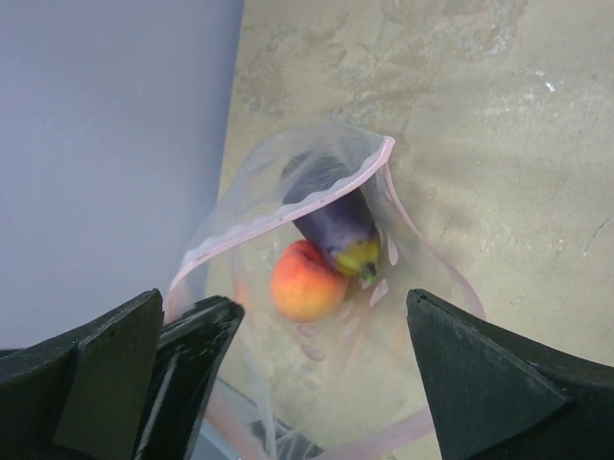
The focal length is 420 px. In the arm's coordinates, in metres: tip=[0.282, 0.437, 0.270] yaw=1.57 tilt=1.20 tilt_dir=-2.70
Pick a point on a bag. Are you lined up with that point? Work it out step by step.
Bag: at (319, 374)
Where the gripper would land if it went straight down: (532, 311)
Error right in the image ≈ -0.223 m
Error up in the image ≈ -0.067 m
Image right, in the arm's axes = (cos(yaw), sin(yaw)) = (cos(1.57), sin(1.57)) = (0.001, 1.000)
Image up, in the arm's axes = (-sin(yaw), cos(yaw)) = (-1.000, 0.001)
Move = error right × image right + error up × image up = -0.223 × (0.001, 1.000) + (-0.067) × (-1.000, 0.001) = (0.067, -0.223) m
New position = tip + move = (0.282, 0.437) + (0.067, -0.223) = (0.349, 0.214) m
Length of the move = √(0.067² + (-0.223)²) = 0.233 m
Lined up (within 0.02 m)? 0.233 ≥ 0.02, so no
